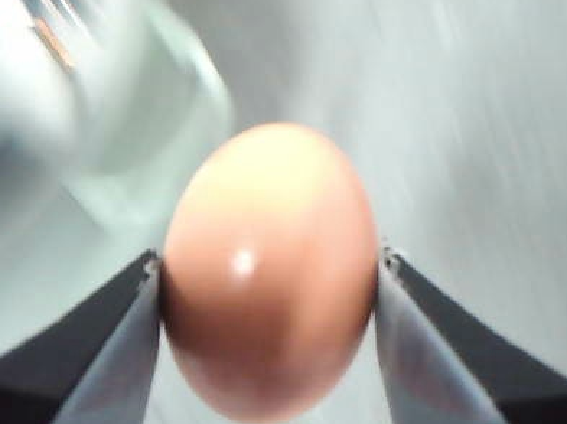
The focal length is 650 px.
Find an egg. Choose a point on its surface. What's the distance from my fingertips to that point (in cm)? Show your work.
Where the fingertips would meet: pixel (276, 266), depth ≈ 13.4 cm
Egg: pixel (270, 254), depth ≈ 10.8 cm
Forward = object depth - fingertip depth = 10.8 - 13.4 = -2.6 cm
Right of the fingertips ≈ -0.1 cm
Down from the fingertips ≈ -0.7 cm
Distance = √(forward² + right² + down²) = √((-2.6)² + (-0.1)² + (-0.7)²) = 2.7 cm
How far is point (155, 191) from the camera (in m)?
0.22
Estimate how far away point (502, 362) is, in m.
0.09
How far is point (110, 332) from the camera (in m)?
0.10
